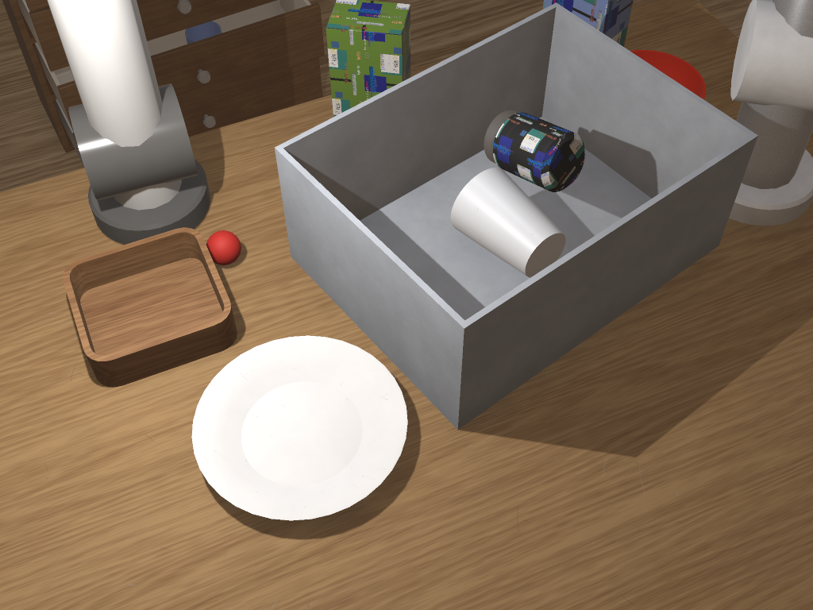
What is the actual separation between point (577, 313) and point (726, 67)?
55.1 cm

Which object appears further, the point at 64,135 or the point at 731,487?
the point at 64,135

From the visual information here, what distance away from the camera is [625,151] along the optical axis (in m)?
1.195

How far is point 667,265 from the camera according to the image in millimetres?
1089

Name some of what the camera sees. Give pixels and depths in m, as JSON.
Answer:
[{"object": "jar", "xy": [534, 150], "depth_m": 1.061}, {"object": "tray", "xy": [149, 306], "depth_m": 1.101}]

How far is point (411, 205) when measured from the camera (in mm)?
1196

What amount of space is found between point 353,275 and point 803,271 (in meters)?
0.520

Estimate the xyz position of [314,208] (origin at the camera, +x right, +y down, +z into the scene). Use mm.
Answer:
(-94, -99, 1012)

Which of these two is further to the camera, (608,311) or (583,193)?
(583,193)

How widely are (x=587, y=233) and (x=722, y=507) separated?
366 millimetres

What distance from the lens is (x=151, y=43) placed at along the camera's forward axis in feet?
7.312

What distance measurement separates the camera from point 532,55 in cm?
119.6

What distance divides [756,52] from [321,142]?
46.1cm

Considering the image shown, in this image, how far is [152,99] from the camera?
1.051 meters

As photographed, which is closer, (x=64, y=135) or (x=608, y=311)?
(x=608, y=311)

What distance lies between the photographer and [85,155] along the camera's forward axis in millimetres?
1062

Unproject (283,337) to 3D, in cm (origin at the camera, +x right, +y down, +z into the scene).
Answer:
(-13.4, 3.6, 107.6)

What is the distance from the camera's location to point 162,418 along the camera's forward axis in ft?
3.323
